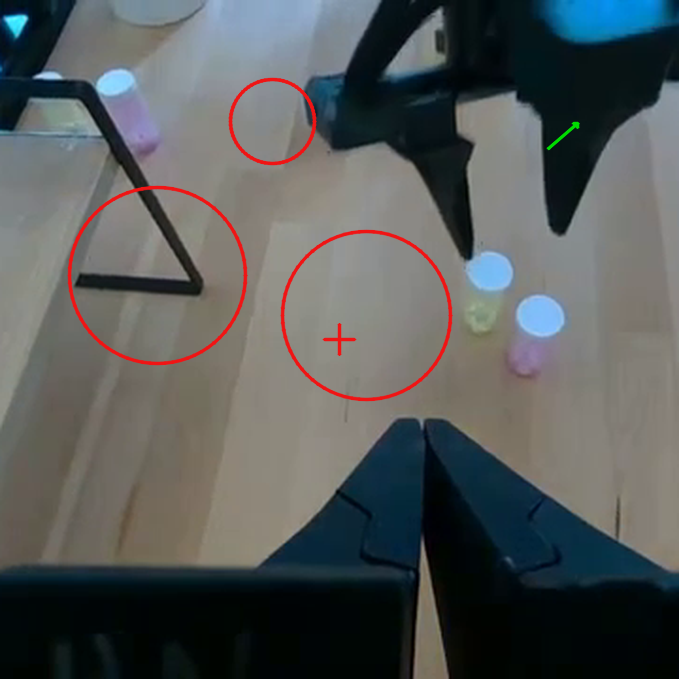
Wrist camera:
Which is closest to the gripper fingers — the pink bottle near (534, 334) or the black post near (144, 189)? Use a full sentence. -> Between the pink bottle near (534, 334) and the black post near (144, 189), the closer to the fingers is the pink bottle.
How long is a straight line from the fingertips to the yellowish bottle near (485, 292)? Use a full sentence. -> From the end effector fingertips to the yellowish bottle near (485, 292) it is 10.2in.
